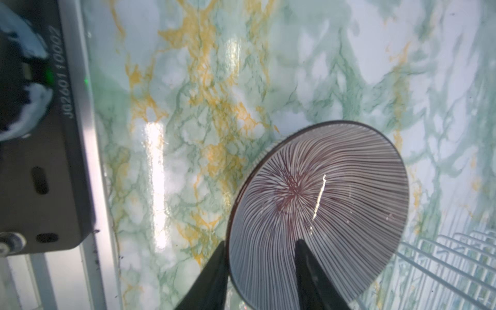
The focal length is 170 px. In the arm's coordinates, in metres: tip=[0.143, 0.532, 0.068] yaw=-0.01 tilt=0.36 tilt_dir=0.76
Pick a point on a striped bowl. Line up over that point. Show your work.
Striped bowl: pixel (322, 209)
Going straight down, the gripper lands at: (248, 215)
Offset right in the picture ≈ 0.060 m
Offset up in the picture ≈ -0.003 m
Picture right, in the arm's axes = (cos(yaw), sin(yaw)) = (cos(-0.01), sin(-0.01)) = (1.000, -0.010)
Picture up, in the arm's axes = (-sin(yaw), cos(yaw)) = (0.010, 1.000)
Move = offset right * picture right + offset up * picture up = 0.060 * (1.000, -0.010) + (-0.003) * (0.010, 1.000) = (0.060, -0.004) m
Target = tip + move = (0.143, 0.532) + (0.060, -0.004) = (0.203, 0.528) m
Distance to move = sqrt(0.060^2 + (-0.004)^2) = 0.060 m
Lined up before the move (within 0.02 m)? 0.060 >= 0.02, so no
